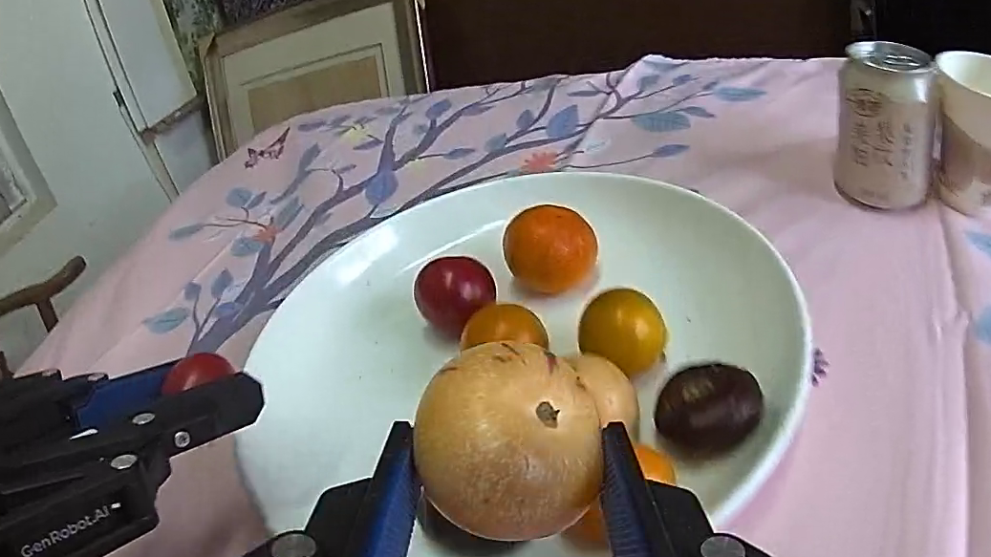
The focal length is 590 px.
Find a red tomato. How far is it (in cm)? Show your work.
Pixel: (451, 288)
Opposite edges: (425, 318), (480, 262)
Apparent size = sqrt((480 - 425)**2 + (318 - 262)**2) = 78 px
Physical size ~ 3.8 cm
Depth = focal length * physical size / apparent size = 590 * 3.8 / 78 = 28.7 cm
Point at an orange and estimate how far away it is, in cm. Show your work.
Pixel: (547, 245)
Opposite edges: (511, 270), (589, 225)
Apparent size = sqrt((589 - 511)**2 + (270 - 225)**2) = 90 px
Physical size ~ 4.4 cm
Depth = focal length * physical size / apparent size = 590 * 4.4 / 90 = 28.8 cm
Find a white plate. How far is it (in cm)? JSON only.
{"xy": [345, 356], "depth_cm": 30.0}
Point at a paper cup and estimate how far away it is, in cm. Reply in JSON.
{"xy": [987, 97], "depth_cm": 22.2}
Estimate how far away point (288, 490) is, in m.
0.217
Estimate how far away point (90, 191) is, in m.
1.112
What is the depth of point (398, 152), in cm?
49.7
